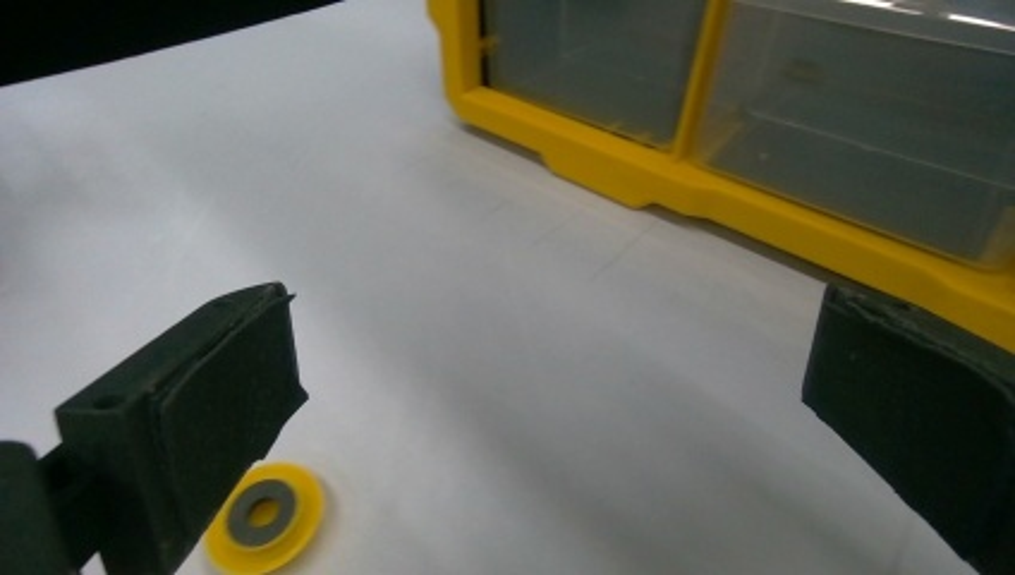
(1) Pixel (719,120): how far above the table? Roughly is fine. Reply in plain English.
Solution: It's 5 centimeters up.
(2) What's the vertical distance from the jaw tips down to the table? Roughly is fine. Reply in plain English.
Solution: The tips are 6 centimeters up.
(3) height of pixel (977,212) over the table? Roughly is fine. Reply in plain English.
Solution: Its height is 5 centimeters.
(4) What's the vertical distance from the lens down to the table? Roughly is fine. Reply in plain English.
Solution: It's 14 centimeters up.
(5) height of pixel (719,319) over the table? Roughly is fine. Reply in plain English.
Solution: Its height is 0 centimeters.
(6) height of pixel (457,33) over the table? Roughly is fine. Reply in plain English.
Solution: It's 5 centimeters up.
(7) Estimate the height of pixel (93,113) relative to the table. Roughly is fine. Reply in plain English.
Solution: It's 0 centimeters up.
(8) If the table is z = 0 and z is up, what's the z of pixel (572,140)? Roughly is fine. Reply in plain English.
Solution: It's 2 centimeters up.
